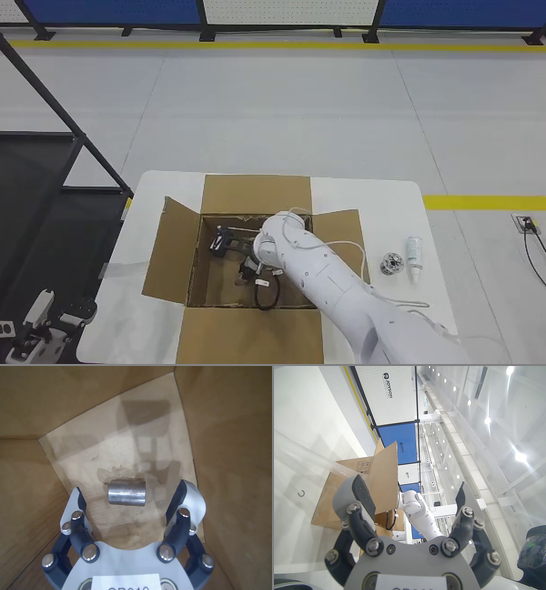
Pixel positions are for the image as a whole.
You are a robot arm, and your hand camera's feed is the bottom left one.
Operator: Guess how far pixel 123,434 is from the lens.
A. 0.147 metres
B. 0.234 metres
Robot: A.
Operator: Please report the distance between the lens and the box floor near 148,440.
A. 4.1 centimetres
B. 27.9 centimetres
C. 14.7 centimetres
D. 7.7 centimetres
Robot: C.
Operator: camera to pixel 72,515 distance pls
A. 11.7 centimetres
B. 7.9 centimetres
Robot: B.
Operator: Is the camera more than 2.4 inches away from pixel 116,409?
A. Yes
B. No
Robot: A.
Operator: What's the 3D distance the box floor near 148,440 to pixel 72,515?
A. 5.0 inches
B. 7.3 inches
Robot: A.
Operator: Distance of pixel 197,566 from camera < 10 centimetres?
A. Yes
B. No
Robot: A.
